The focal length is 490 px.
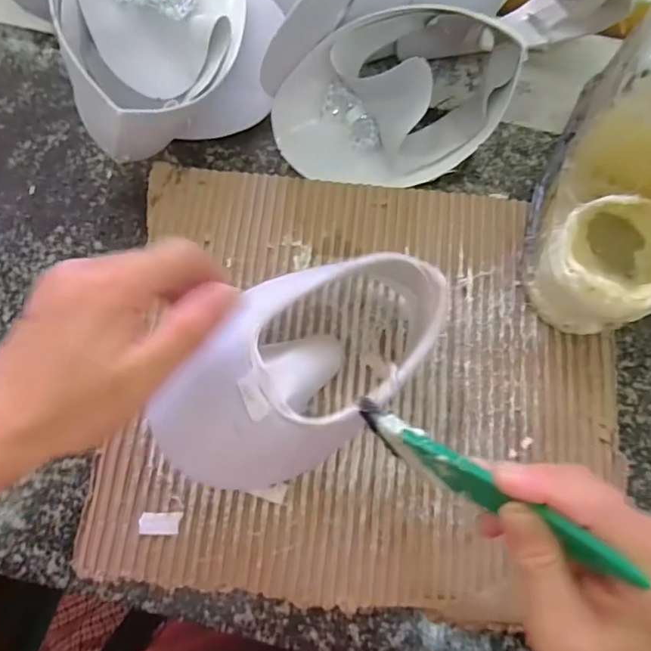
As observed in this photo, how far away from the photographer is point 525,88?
1.352ft

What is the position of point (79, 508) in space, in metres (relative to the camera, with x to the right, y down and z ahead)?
(-0.154, 0.114, 0.309)

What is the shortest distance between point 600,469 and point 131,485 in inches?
11.57

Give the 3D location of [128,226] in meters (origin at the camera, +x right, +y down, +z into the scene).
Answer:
(-0.143, -0.072, 0.357)

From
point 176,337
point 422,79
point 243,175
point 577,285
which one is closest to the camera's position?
point 176,337

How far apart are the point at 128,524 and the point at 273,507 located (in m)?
0.09

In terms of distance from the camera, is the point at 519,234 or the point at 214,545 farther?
the point at 519,234

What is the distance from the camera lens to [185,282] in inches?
8.16

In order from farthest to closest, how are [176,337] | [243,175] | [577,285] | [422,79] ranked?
[243,175], [422,79], [577,285], [176,337]

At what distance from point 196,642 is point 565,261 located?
373 mm

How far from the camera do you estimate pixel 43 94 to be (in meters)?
0.38

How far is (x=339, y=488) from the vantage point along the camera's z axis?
1.016 feet

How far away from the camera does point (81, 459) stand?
1.038 ft

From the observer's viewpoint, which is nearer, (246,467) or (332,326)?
(246,467)

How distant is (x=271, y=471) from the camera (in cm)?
30.2

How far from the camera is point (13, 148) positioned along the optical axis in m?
0.37

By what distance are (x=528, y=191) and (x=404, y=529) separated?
252 millimetres

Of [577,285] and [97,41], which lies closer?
[577,285]

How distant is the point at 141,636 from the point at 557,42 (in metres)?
0.57

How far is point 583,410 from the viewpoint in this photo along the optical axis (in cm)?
32.2

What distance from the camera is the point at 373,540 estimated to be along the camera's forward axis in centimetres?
30.1

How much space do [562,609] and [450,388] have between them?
0.15m

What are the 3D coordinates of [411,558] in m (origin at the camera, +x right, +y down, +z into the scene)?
(0.052, 0.140, 0.299)
